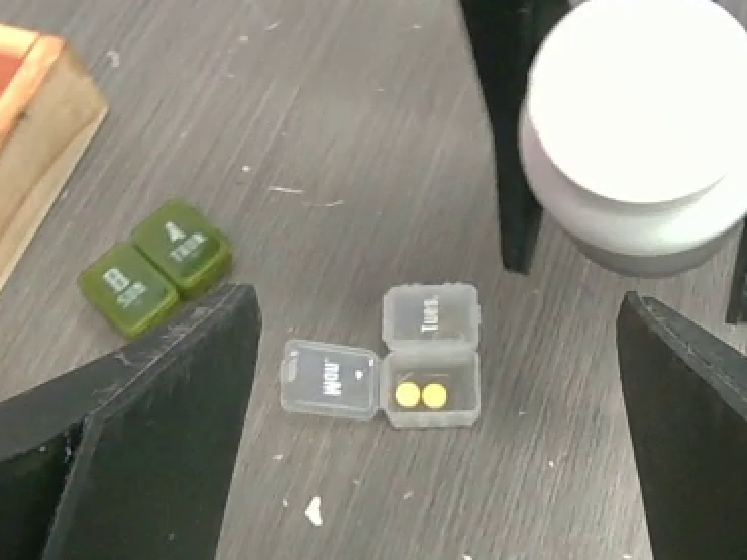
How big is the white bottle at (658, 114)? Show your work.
Actual size ≈ 4.5 cm
Edge pixels: (555, 219), (743, 30)
Size in the image = √((743 − 555)² + (219 − 30)²) = 267 px
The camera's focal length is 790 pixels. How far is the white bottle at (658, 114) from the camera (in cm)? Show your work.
Distance from the camera = focal length × actual size ÷ size in the image = 790 × 4.5 ÷ 267 = 13.3 cm
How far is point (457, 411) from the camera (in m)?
0.33
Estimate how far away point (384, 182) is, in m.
0.39
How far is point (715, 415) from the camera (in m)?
0.10
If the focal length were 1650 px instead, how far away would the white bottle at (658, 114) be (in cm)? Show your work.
Distance from the camera = focal length × actual size ÷ size in the image = 1650 × 4.5 ÷ 267 = 27.8 cm
